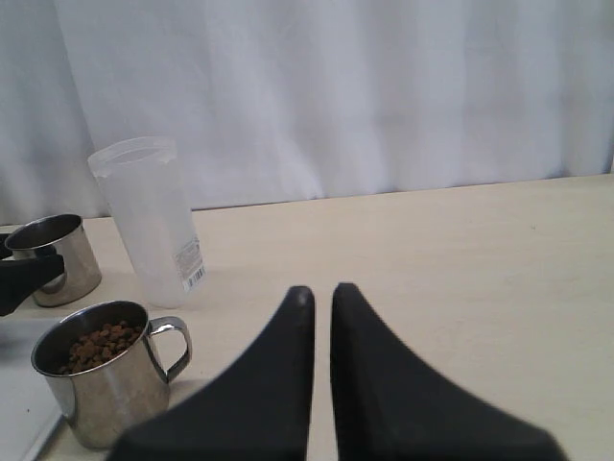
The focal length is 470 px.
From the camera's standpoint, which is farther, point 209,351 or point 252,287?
point 252,287

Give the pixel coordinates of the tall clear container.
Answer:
(148, 221)

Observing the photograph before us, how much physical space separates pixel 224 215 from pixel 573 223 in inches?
19.06

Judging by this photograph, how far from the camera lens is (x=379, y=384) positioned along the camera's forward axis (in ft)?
0.23

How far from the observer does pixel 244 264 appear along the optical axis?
0.60 metres

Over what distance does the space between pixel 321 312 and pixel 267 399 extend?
1.446 ft

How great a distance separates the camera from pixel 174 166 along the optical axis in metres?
0.48

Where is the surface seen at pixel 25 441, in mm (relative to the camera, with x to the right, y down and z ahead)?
(-231, 187, 392)

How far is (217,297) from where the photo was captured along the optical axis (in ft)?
1.79

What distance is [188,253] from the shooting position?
52.5 centimetres

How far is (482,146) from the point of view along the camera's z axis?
2.282ft

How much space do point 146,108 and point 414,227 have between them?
0.42m

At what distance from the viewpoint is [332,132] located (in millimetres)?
692

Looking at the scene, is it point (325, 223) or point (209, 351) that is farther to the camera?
point (325, 223)

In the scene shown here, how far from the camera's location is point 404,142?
696 mm

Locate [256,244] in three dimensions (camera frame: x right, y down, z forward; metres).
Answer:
(-0.067, 0.042, 0.642)

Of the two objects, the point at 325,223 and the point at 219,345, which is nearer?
the point at 219,345

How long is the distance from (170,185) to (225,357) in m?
0.18
